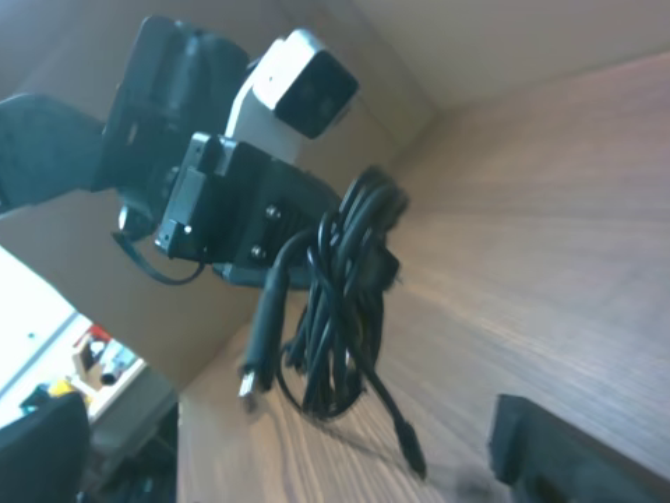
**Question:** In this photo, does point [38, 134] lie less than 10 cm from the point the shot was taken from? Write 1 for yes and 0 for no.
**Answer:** 0

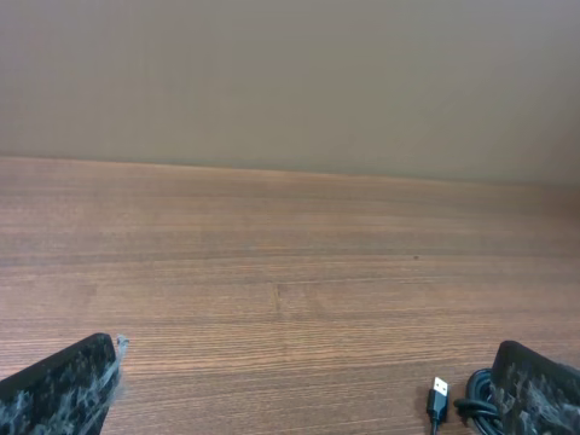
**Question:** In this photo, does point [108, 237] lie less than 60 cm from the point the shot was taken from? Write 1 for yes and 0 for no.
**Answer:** 1

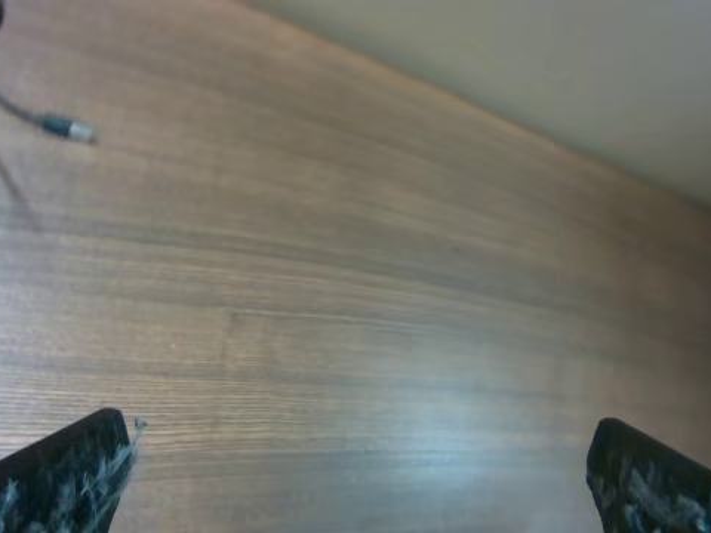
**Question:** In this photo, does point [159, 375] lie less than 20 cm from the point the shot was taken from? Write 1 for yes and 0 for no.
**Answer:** 0

